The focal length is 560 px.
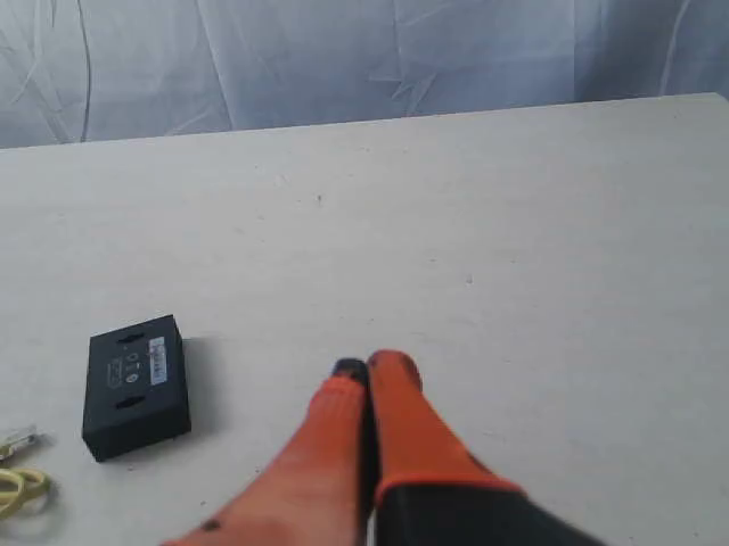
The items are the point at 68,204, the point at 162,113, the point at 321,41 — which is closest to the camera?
the point at 68,204

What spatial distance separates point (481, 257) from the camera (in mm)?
430

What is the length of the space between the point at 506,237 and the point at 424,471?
392 millimetres

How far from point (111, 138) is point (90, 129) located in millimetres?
30

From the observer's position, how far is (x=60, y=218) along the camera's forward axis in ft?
1.778

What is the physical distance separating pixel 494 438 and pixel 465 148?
0.350 meters

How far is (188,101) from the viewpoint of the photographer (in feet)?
2.564

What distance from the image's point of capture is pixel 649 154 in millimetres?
536

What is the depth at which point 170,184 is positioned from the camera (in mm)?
578

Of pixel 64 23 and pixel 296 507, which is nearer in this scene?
pixel 296 507

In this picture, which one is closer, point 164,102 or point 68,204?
point 68,204

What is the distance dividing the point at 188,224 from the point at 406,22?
0.387 metres

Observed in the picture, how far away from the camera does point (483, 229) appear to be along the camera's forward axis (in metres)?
0.461

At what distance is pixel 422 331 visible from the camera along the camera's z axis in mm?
371

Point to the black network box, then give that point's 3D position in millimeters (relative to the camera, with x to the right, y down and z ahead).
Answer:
(136,386), at (-128, 78, 320)

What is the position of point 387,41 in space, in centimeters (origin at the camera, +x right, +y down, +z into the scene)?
(3.2, -26.4, 71.6)

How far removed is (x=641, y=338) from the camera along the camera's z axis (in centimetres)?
35.0

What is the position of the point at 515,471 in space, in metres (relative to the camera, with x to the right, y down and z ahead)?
(0.077, 0.112, 0.285)
